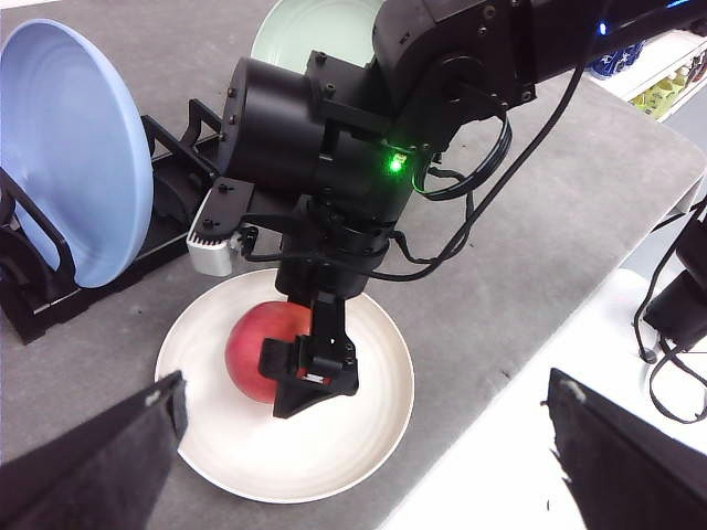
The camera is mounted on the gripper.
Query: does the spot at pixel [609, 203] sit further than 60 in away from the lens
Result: nope
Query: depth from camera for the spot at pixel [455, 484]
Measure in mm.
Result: 401 mm, roughly.
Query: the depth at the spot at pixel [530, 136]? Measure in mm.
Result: The spot at pixel [530, 136] sits about 744 mm away.
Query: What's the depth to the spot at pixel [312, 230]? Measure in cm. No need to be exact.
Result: About 31 cm from the camera.
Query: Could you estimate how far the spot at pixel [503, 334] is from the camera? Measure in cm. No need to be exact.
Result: I'd say 50 cm.
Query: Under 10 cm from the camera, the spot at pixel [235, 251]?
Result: nope
